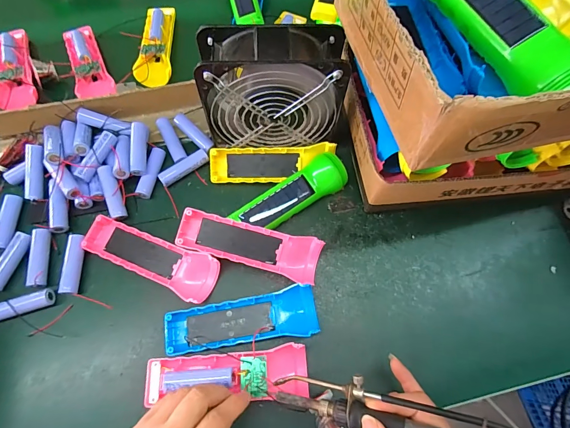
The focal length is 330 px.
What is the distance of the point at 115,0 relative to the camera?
0.710 meters

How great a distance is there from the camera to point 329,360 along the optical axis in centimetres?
33.9

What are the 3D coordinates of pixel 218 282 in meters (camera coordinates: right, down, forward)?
(-0.075, 0.078, 0.367)

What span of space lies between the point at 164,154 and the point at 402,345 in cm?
36.2

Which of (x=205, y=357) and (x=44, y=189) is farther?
(x=44, y=189)

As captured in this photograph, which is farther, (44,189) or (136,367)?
(44,189)

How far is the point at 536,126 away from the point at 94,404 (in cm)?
44.3

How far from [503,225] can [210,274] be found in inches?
14.14

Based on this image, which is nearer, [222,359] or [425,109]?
[425,109]

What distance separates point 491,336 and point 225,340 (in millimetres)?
284

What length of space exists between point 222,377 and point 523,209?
401mm

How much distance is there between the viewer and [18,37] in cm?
49.7

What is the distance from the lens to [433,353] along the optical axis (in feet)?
1.136

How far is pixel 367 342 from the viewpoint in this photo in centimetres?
34.7

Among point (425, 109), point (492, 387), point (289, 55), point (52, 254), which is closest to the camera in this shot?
point (425, 109)

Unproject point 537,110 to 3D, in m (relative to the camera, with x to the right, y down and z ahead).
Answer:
(0.147, -0.060, 0.190)

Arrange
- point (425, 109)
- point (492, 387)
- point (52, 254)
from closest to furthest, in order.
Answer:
1. point (425, 109)
2. point (492, 387)
3. point (52, 254)

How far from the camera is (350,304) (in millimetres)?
363

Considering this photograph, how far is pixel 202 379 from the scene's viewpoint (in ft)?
0.994

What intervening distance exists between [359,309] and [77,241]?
330mm

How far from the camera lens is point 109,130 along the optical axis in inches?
16.16

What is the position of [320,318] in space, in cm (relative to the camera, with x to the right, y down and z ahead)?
(3.8, 11.4, 35.5)

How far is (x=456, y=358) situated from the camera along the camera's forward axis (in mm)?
345
